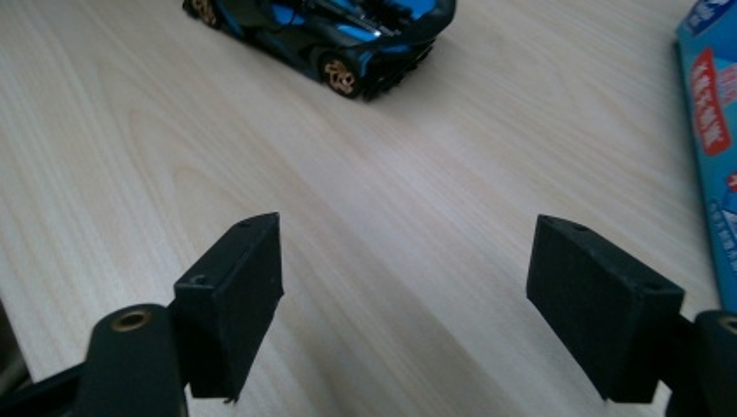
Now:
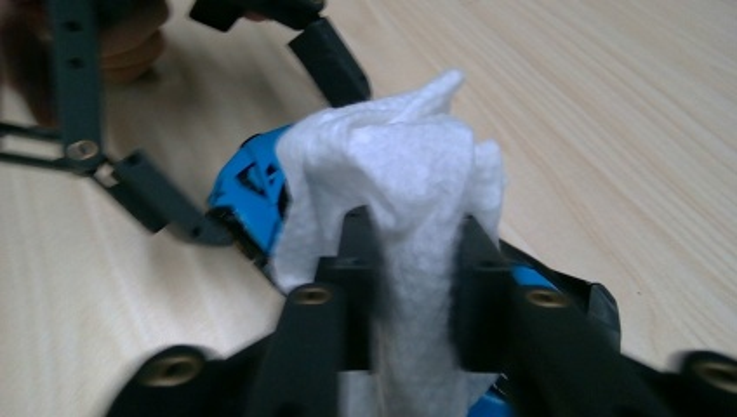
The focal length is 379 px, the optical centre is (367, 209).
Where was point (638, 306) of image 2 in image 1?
[491, 32]
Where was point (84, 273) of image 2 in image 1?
[91, 42]
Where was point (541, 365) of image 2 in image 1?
on the gripper
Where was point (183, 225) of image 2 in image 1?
moved
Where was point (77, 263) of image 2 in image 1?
[84, 37]
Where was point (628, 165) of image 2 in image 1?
out of view
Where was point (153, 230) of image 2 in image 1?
moved
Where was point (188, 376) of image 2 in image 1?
on the gripper
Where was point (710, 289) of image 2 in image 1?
[540, 22]
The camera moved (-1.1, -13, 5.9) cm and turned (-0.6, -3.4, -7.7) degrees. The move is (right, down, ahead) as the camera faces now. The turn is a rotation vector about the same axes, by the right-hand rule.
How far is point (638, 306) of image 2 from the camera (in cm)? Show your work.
In image 1: (491, 32)
Lens distortion: small
Without the rotation = (491, 32) rotated by (0.6, 3.4, 7.7) degrees = (541, 43)
Disparity in y = 43 - 306 = -263 px
Pixels from centre = 43 - 209 = -166 px
Depth = (focal length * move down - pixels from centre * move ahead) / disparity = (379 * (-13) - (-166) * 5.9) / (-263) = (-4927 - (-979.4)) / (-263) = -3947.6 / (-263) = 15.0 cm
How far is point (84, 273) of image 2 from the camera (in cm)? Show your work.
In image 1: (91, 42)
Lens distortion: small
Without the rotation = (91, 42) rotated by (0.6, 3.4, 7.7) degrees = (147, 11)
Disparity in y = 11 - 273 = -262 px
Pixels from centre = 11 - 209 = -198 px
Depth = (focal length * move down - pixels from centre * move ahead) / disparity = (379 * (-13) - (-198) * 5.9) / (-262) = (-4927 - (-1168.2)) / (-262) = -3758.8 / (-262) = 14.3 cm
